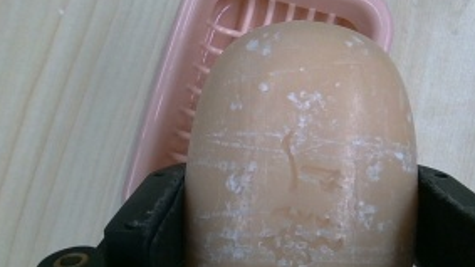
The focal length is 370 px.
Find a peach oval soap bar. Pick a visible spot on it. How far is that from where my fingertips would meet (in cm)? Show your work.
Where the fingertips would meet: at (294, 190), depth ≈ 11.4 cm
Peach oval soap bar: at (301, 180), depth ≈ 7.3 cm
Forward = object depth - fingertip depth = 7.3 - 11.4 = -4.1 cm
Right of the fingertips ≈ -0.2 cm
Down from the fingertips ≈ -0.5 cm
Straight-line distance = √(forward² + right² + down²) = √((-4.1)² + (-0.2)² + (-0.5)²) = 4.1 cm
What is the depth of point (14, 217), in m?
0.174
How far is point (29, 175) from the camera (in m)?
0.175
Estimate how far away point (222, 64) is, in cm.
8.5
